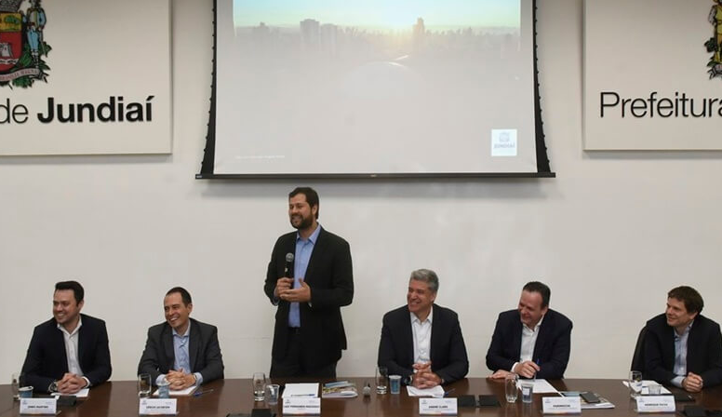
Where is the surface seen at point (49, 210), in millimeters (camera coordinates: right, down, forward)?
(-2216, 17, 5191)

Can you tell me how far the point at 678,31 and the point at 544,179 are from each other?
4.49 feet

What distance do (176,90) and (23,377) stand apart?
2.36 m

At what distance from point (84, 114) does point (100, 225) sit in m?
0.79

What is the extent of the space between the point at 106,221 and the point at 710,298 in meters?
4.33

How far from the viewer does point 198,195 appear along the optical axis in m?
5.17

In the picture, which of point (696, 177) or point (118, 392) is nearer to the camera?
point (118, 392)

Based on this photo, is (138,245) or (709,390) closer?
(709,390)

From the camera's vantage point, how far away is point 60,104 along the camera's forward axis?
16.7 feet

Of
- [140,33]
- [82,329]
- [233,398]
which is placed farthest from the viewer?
[140,33]

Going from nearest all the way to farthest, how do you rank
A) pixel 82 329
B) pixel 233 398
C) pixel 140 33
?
pixel 233 398 < pixel 82 329 < pixel 140 33

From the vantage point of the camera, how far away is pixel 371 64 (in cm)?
509

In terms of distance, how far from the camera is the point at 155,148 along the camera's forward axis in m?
5.12

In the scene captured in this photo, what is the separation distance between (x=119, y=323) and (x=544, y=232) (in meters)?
3.10

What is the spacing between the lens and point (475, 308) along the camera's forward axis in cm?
519

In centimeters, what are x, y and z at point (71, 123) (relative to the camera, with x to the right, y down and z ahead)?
(-203, -59, 510)

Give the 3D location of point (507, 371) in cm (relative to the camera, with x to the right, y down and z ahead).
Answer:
(78, 87, 389)

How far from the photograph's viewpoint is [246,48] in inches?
200

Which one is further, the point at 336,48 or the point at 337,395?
the point at 336,48

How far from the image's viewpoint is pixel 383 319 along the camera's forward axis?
4138 millimetres

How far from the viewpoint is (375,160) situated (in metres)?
5.07

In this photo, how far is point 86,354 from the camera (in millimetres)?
3996

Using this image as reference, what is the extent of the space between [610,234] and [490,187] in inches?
35.9
